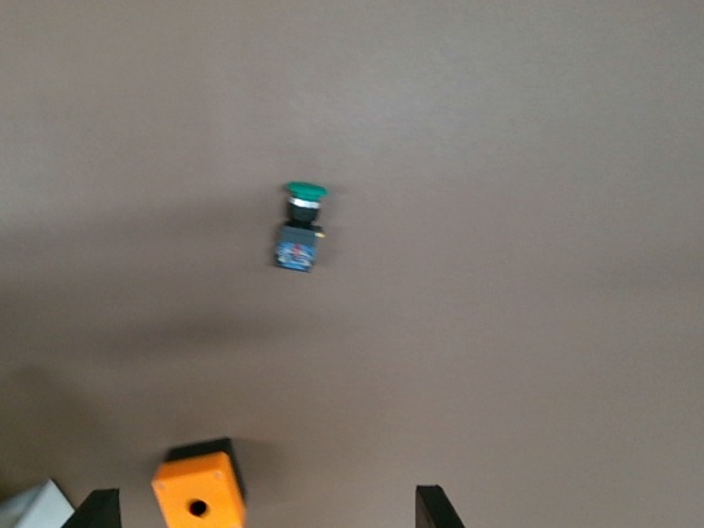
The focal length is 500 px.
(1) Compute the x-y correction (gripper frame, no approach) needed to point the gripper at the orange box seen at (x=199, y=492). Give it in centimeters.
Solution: Left: 8.9 centimeters, then down: 16.0 centimeters
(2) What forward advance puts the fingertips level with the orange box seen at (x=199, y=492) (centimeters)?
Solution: Approx. 32.4 centimeters
